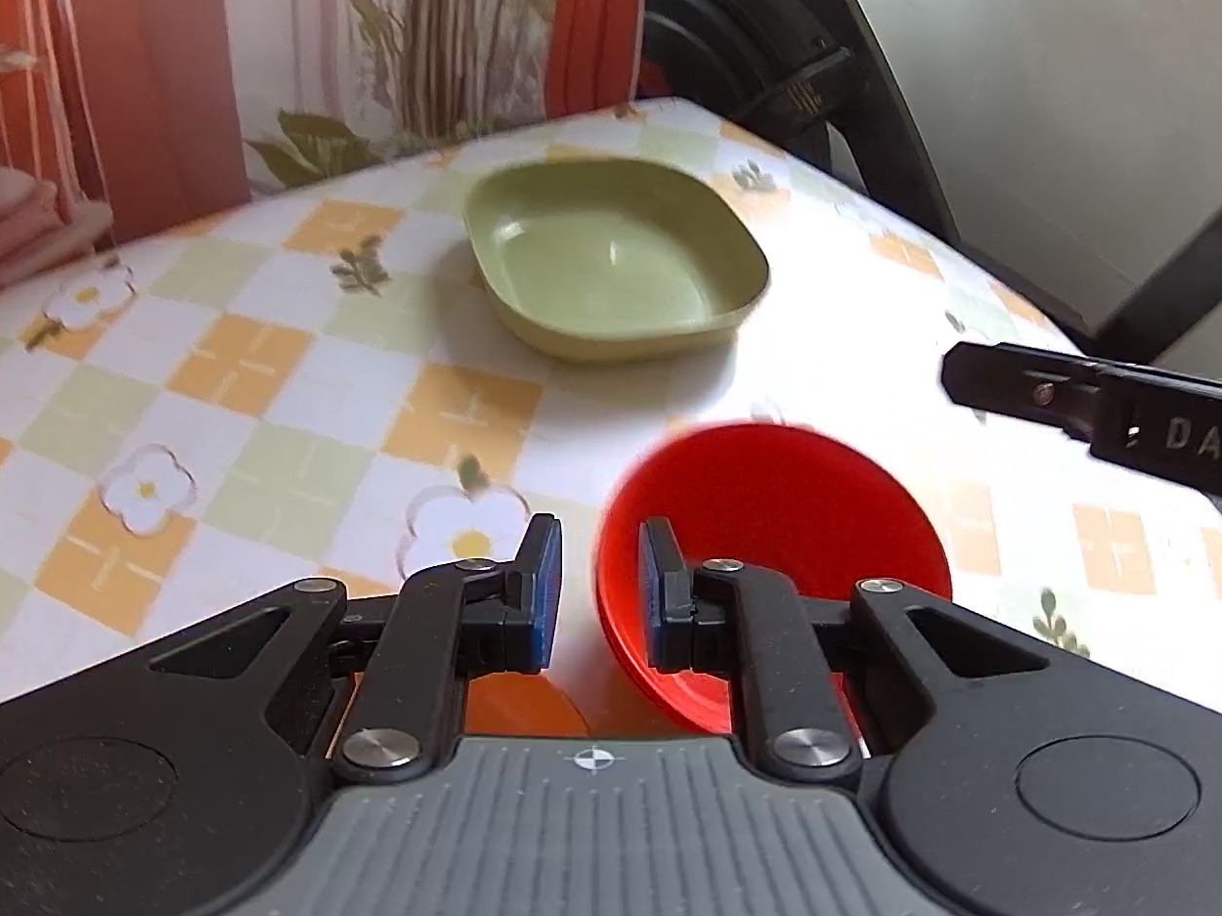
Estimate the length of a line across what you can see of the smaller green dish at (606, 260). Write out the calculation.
Physical size ≈ 15.0 cm
Edges: (480, 268), (761, 249)
Apparent size = √((761 - 480)² + (268 - 249)²) = 282 px
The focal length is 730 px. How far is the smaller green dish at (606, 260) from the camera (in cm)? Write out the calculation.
Depth = focal length × physical size / apparent size = 730 × 15.0 / 282 = 38.8 cm
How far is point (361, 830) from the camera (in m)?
0.048
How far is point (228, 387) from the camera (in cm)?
30.9
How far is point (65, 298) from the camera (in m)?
0.334
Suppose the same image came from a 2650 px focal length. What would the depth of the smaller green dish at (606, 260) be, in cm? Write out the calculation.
Depth = focal length × physical size / apparent size = 2650 × 15.0 / 282 = 141.0 cm
